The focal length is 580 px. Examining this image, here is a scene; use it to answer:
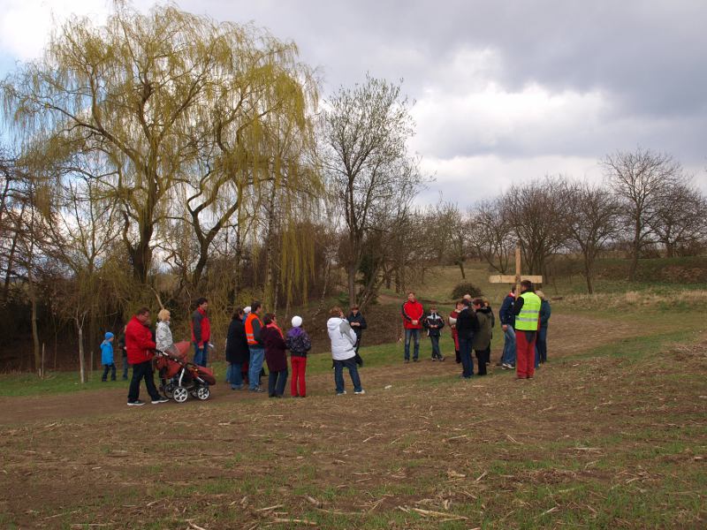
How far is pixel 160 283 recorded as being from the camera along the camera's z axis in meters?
19.0

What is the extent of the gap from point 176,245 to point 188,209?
1.17m

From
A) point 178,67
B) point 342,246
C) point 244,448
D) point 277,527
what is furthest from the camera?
point 342,246

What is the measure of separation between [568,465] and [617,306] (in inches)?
1021

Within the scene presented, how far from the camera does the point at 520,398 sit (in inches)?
348

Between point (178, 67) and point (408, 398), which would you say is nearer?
point (408, 398)

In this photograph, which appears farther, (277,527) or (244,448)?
(244,448)

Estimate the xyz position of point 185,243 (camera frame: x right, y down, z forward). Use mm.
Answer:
(-5234, -673, 18031)

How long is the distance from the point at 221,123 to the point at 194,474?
1453 cm

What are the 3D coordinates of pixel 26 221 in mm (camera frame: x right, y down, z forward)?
(-12605, -1684, 22328)

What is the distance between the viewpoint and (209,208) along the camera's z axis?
59.2 feet

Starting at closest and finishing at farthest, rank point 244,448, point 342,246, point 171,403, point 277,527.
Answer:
point 277,527
point 244,448
point 171,403
point 342,246

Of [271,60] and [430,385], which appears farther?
[271,60]

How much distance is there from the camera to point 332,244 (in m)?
31.0

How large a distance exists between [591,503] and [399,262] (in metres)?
27.3

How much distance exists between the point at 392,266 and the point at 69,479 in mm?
28811

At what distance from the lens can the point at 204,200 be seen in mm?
17984

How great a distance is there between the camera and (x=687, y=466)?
5180mm

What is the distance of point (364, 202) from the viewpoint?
1144 inches

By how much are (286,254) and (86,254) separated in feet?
20.0

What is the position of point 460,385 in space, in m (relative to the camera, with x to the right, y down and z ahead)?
(1.96, 2.20, 10.57)

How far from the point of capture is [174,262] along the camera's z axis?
1848cm

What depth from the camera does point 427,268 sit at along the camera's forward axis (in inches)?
1395
